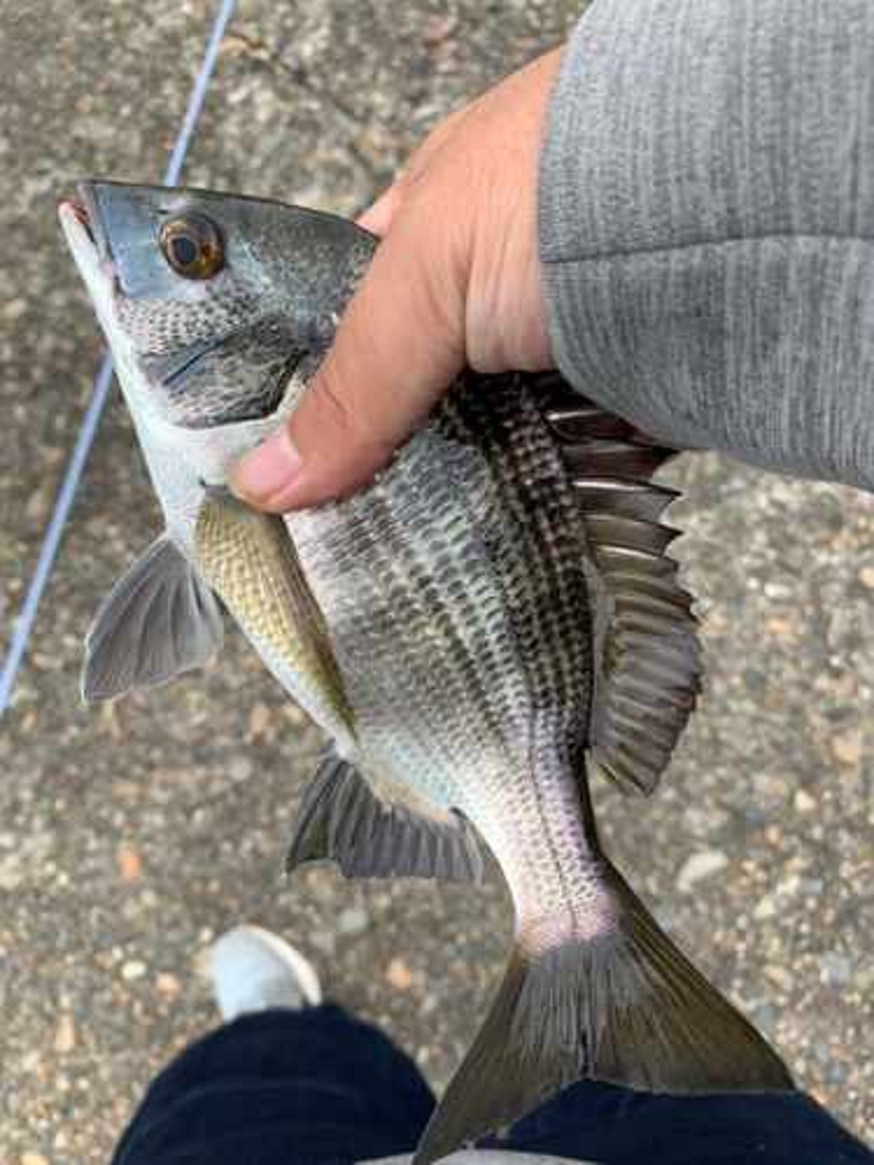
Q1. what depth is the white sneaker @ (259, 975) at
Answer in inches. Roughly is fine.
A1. 38 in

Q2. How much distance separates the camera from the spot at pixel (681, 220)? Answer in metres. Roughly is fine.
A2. 0.54 m

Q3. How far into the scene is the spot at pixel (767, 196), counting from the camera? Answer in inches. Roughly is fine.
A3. 20 in

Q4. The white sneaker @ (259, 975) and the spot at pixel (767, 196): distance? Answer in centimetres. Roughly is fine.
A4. 74 cm

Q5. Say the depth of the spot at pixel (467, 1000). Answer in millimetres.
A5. 991 mm

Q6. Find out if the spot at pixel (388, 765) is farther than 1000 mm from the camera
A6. no

